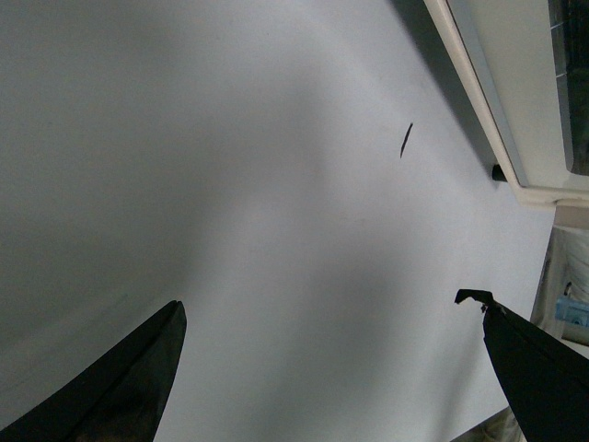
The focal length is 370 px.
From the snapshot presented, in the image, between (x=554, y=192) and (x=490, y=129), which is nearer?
(x=490, y=129)

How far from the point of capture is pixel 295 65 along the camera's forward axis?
0.430ft

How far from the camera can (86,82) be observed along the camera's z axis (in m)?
0.08

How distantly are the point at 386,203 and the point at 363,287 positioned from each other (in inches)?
1.87

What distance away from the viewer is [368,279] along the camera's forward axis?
0.661 feet

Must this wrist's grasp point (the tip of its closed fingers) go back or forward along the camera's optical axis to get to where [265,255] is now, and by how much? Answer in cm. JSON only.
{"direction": "forward", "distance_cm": 3.5}

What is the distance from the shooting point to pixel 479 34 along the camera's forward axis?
0.15 metres

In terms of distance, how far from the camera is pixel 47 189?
0.08 metres

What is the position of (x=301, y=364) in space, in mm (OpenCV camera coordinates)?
(3, 63, 167)

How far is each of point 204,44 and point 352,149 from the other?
0.08 m

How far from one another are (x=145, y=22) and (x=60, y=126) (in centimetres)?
3.4

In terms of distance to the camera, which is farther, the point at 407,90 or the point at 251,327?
the point at 407,90

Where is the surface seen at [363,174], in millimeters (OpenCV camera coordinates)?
(33, -25, 176)

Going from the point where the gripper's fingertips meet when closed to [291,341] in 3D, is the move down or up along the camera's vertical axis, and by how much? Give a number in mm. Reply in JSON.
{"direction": "down", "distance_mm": 28}

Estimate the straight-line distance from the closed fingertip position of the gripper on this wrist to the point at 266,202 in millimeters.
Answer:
47

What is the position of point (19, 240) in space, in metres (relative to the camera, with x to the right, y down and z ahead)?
(-0.061, 0.003, 0.080)

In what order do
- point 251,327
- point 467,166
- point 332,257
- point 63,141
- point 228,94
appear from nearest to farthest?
point 63,141, point 228,94, point 251,327, point 332,257, point 467,166

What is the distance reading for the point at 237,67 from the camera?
11.3 cm

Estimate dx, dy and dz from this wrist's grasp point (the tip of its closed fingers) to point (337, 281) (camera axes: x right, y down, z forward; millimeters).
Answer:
(12, 5, 76)

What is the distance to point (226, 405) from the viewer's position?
0.440 feet

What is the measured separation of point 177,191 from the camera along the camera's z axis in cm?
10.5

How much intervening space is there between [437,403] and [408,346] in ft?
0.40

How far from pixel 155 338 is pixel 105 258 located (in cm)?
2.7

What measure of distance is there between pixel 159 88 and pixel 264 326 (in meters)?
0.09

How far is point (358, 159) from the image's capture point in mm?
171

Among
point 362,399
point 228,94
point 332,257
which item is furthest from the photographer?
point 362,399

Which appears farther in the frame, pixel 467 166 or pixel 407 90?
pixel 467 166
